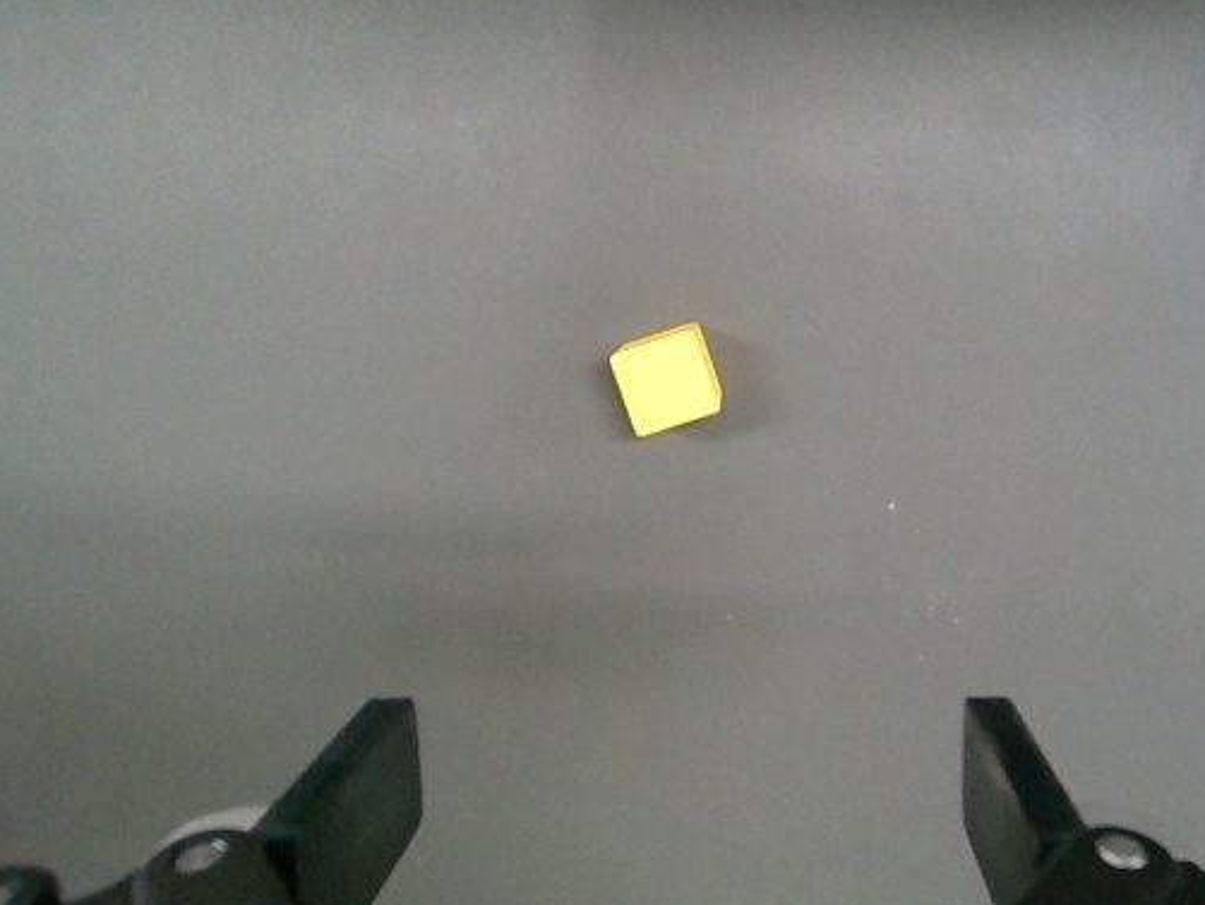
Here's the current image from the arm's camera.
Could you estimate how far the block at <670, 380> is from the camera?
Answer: 0.524 m
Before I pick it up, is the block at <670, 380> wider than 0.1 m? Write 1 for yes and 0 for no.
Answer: 0
